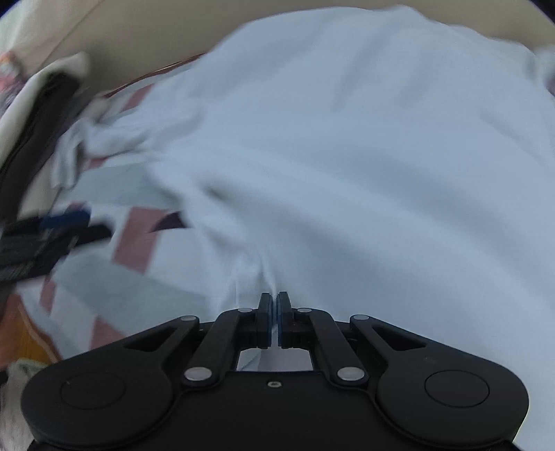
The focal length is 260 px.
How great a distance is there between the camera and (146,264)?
0.219 m

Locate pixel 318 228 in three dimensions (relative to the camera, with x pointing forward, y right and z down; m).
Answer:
(0.168, 0.033, -0.009)

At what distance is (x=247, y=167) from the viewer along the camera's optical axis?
0.210 m

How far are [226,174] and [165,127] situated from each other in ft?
0.461

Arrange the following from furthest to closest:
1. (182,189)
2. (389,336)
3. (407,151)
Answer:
1. (182,189)
2. (407,151)
3. (389,336)

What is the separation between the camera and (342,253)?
155 millimetres

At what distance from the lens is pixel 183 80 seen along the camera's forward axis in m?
0.286

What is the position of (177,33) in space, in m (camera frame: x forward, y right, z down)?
(0.270, -0.140, -0.315)

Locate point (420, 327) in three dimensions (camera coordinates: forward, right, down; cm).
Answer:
(12.1, 8.6, 4.9)

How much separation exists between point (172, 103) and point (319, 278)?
0.293m

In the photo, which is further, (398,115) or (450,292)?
(398,115)

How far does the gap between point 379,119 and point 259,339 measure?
0.627 ft

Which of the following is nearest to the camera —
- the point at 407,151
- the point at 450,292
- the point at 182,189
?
the point at 450,292

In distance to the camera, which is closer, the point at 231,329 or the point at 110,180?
the point at 231,329

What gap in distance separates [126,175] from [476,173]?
37.3cm

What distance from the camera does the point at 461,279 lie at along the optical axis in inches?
4.58

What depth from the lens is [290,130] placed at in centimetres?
21.2

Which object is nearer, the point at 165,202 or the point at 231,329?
the point at 231,329

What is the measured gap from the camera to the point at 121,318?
20.8cm

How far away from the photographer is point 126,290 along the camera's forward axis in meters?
0.217

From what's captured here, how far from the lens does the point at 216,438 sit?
0.036m

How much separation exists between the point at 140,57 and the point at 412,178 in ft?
1.456

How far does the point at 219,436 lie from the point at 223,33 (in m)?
0.421
